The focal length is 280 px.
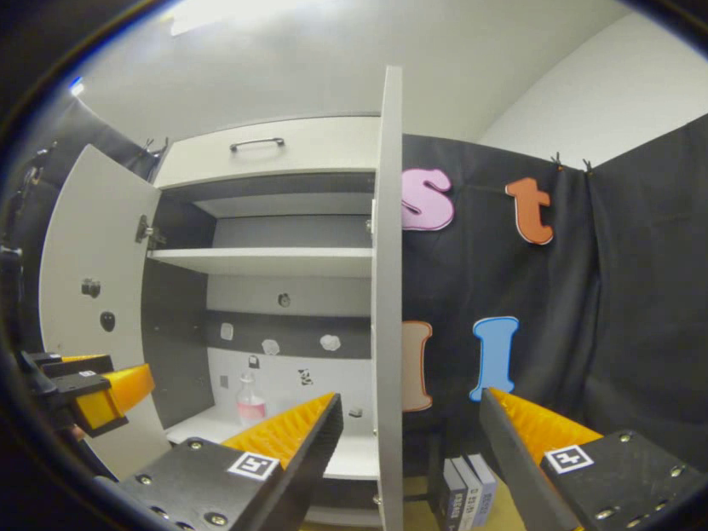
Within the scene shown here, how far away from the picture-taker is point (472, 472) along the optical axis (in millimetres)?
389

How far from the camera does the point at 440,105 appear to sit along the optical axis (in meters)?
1.55

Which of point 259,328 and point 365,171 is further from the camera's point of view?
point 259,328

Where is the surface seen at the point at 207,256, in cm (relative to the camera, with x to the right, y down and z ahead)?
(-25.8, -2.2, 43.1)

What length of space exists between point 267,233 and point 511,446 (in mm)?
712

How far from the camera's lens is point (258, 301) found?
2.270 feet

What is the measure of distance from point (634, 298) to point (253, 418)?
98.8 centimetres

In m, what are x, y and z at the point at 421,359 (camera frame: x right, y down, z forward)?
(0.164, 0.270, 0.639)

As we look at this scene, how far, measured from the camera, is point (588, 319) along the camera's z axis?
1.810ft

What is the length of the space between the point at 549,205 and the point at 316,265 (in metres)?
0.73

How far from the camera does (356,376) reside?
0.65m

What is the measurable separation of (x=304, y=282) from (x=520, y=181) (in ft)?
2.46

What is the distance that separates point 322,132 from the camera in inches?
18.25

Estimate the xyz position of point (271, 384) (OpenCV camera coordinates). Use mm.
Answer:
(-239, 356, 657)

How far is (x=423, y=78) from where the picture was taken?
1.33 metres

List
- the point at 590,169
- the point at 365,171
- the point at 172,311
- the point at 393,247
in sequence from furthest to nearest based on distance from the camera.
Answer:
the point at 590,169
the point at 172,311
the point at 365,171
the point at 393,247

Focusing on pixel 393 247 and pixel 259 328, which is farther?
pixel 259 328

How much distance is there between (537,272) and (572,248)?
0.16 m

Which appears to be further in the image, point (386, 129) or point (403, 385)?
point (403, 385)

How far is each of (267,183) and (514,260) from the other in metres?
0.64

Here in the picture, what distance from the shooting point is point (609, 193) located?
1.834ft

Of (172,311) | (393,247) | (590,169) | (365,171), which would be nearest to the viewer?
(393,247)

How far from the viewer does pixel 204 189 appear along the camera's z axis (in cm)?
47.8
